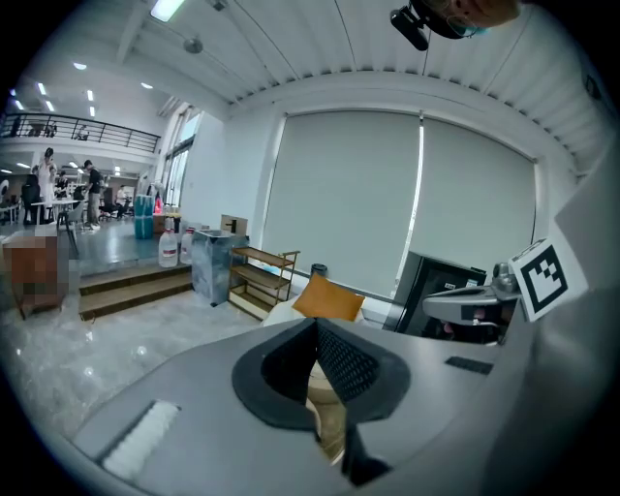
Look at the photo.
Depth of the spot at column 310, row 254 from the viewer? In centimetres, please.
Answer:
168.3
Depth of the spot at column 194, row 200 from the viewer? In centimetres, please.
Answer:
224.0
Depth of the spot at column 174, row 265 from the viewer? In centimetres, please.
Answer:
160.6
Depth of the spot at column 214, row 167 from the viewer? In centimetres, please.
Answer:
196.1
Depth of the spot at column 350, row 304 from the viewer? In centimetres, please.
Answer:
116.9
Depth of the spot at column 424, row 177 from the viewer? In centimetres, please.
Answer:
115.2
